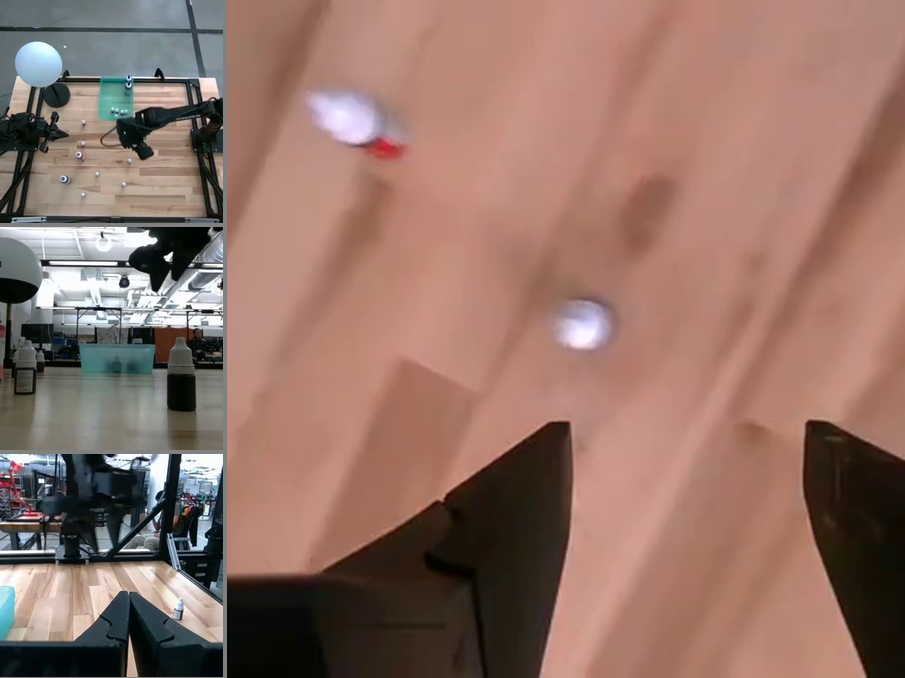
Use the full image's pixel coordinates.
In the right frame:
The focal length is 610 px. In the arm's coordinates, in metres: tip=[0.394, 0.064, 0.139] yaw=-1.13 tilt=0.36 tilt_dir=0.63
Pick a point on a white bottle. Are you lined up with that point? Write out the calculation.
White bottle: pixel (581, 324)
Spot straight below the gripper: (684, 385)
Error right in the picture ≈ -0.036 m
Error up in the picture ≈ 0.024 m
Picture right, in the arm's axes = (cos(yaw), sin(yaw)) = (cos(-1.13), sin(-1.13)) = (0.427, -0.904)
Picture up, in the arm's axes = (-sin(yaw), cos(yaw)) = (0.904, 0.427)
Move = error right · picture right + error up · picture up = -0.036 · (0.427, -0.904) + 0.024 · (0.904, 0.427) = (0.006, 0.043) m
New position = tip + move = (0.394, 0.064) + (0.006, 0.043) = (0.400, 0.107) m
Distance to move = √(0.006² + 0.043²) = 0.043 m
Lined up (within 0.02 m)? 0.043 ≥ 0.02, so no
